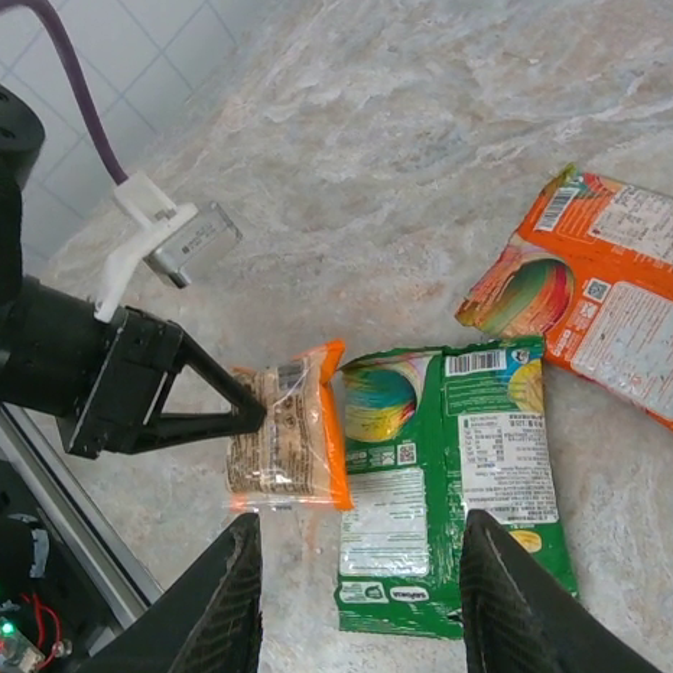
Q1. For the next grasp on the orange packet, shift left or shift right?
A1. Right.

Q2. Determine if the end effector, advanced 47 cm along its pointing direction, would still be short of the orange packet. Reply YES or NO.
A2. NO.

